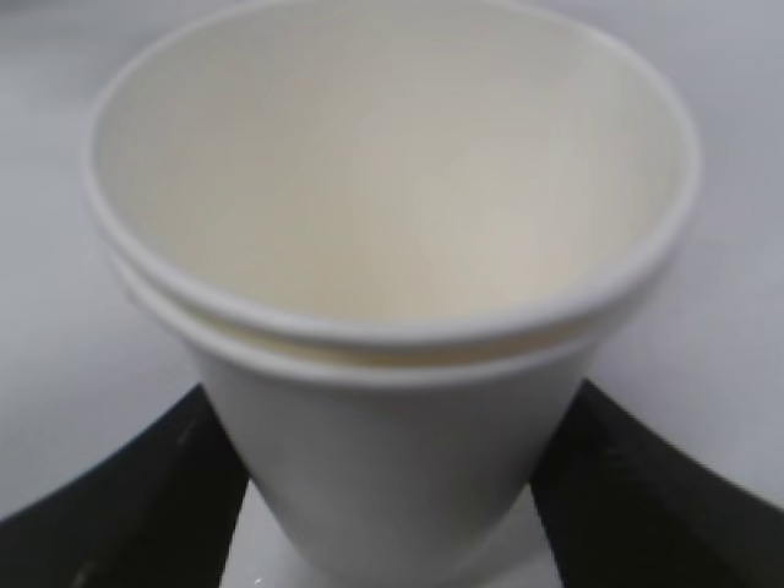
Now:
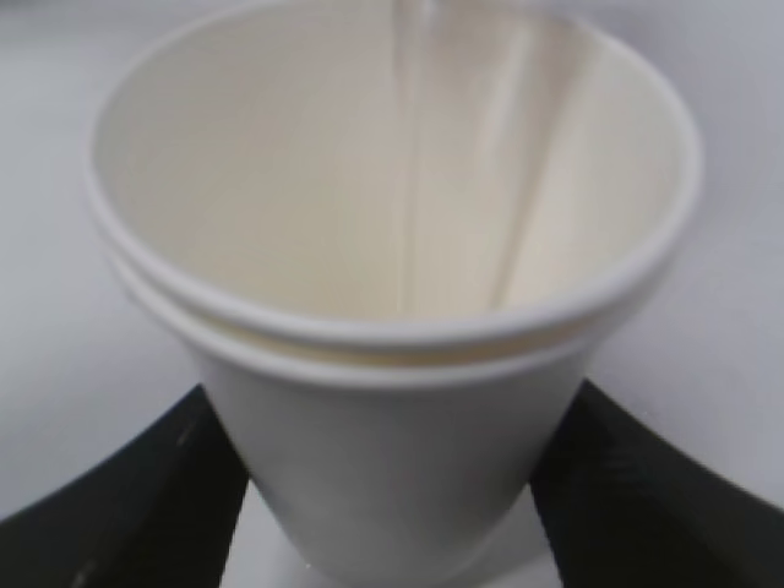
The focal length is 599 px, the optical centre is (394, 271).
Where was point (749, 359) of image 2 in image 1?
[691, 352]
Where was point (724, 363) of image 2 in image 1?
[667, 356]
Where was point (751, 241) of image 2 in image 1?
[692, 237]
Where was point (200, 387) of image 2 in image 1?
on the gripper
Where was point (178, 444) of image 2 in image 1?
on the gripper
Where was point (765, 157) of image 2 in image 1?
[705, 154]
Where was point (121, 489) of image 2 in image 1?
on the gripper
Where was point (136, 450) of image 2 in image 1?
on the gripper
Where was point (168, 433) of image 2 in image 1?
on the gripper
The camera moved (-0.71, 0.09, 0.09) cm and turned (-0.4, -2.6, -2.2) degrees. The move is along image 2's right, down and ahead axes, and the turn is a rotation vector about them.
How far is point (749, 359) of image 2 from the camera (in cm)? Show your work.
Match in image 1: (691, 352)
Lens distortion: small
Without the rotation = (691, 352) rotated by (0.4, 2.6, 2.2) degrees = (722, 362)
Parallax in x = 722 - 749 = -27 px
Pixels from centre = 722 - 394 = 328 px
Depth = (focal length * move right - pixels from centre * move ahead) / parallax = (599 * (-0.71) - 328 * 0.09) / (-27) = (-425.29 - 29.52) / (-27) = -454.81 / (-27) = 16.8 cm
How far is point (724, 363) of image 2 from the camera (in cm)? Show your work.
Match in image 1: (667, 356)
Lens distortion: small
Without the rotation = (667, 356) rotated by (0.4, 2.6, 2.2) degrees = (697, 365)
Parallax in x = 697 - 724 = -27 px
Pixels from centre = 697 - 394 = 303 px
Depth = (focal length * move right - pixels from centre * move ahead) / parallax = (599 * (-0.71) - 303 * 0.09) / (-27) = (-425.29 - 27.27) / (-27) = -452.56 / (-27) = 16.8 cm
